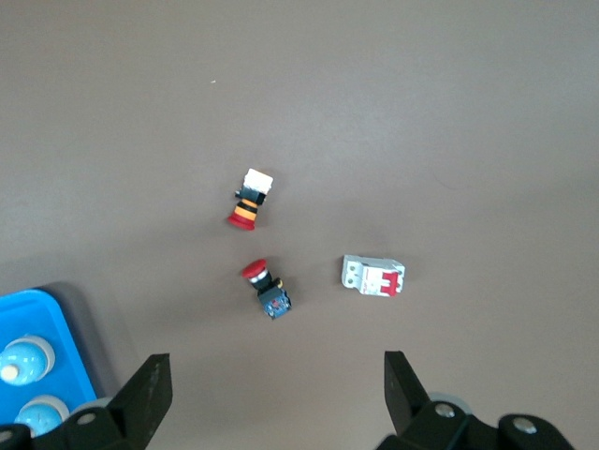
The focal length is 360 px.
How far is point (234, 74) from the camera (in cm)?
47.1
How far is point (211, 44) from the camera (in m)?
0.46
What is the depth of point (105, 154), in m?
0.48
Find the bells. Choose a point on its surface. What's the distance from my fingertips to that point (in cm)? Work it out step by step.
Where the fingertips would meet: at (277, 358), depth ≈ 16.4 cm
Bells: at (21, 359), depth ≈ 46.6 cm
Ahead = object depth − fingertip depth = 46.6 − 16.4 = 30.2 cm
Right of the fingertips ≈ -35.3 cm
Down from the fingertips ≈ 11.3 cm
Straight-line distance = √(ahead² + right² + down²) = √(30.2² + (-35.3)² + 11.3²) = 47.8 cm
